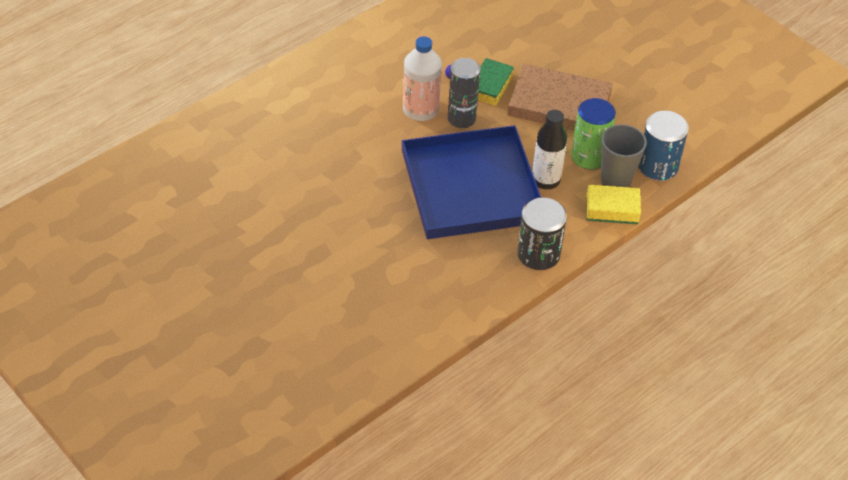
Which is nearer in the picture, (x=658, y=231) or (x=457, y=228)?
(x=457, y=228)

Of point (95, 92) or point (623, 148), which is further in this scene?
point (95, 92)

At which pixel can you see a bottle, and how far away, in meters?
[550,151], 2.491 meters

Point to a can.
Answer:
[463,92]

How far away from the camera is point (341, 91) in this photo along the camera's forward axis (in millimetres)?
2709

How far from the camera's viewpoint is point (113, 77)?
3.732 metres

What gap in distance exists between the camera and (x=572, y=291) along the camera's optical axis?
3.325 m

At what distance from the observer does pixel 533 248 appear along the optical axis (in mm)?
2401

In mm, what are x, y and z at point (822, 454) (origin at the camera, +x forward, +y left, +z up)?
(3062, -845, -455)

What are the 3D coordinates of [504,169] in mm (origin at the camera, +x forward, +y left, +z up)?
(2589, -144, 126)

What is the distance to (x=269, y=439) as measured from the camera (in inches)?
87.09

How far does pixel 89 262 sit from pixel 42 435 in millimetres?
750

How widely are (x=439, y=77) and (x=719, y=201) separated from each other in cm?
116.3

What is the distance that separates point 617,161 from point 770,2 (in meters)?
1.721

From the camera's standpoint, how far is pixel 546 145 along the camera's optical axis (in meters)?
2.483

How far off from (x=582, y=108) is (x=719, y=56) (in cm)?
42.7

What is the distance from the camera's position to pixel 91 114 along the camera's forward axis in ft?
11.952

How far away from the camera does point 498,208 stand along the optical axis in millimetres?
2529

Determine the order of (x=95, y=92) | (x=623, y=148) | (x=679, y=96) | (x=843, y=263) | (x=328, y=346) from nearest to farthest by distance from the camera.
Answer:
(x=328, y=346), (x=623, y=148), (x=679, y=96), (x=843, y=263), (x=95, y=92)
